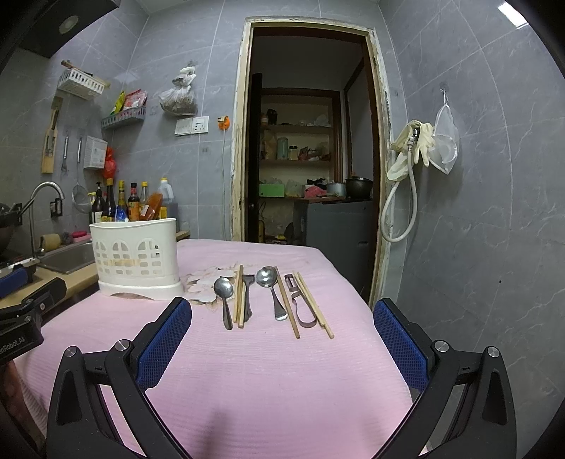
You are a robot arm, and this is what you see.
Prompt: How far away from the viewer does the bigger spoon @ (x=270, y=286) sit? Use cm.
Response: 38.8 centimeters.

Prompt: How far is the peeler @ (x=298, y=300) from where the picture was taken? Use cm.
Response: 32.5 centimeters.

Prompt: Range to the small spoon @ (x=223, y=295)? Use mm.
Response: 345 millimeters.

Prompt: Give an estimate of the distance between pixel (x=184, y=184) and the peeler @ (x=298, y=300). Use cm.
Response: 83.5 centimeters.

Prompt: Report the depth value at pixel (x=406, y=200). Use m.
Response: 0.915 meters.

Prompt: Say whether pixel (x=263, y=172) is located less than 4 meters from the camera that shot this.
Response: Yep.

